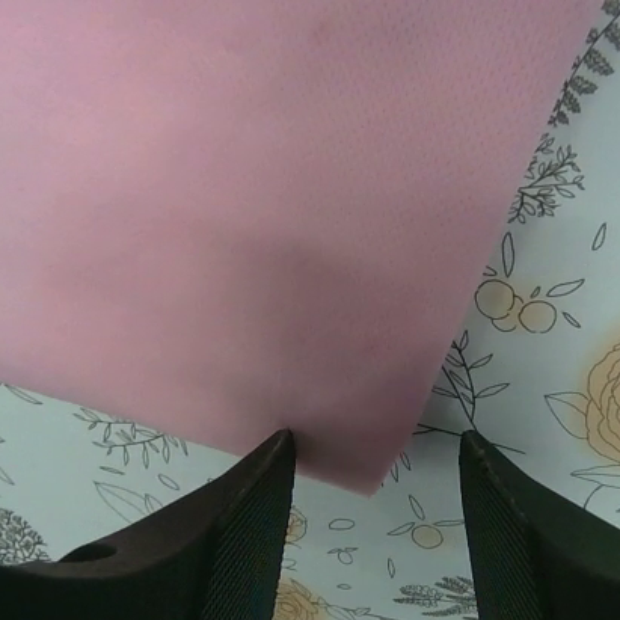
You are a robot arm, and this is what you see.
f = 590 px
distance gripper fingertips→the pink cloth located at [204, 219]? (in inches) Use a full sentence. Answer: The pink cloth located at [204, 219] sits 2.6in from the gripper's fingertips.
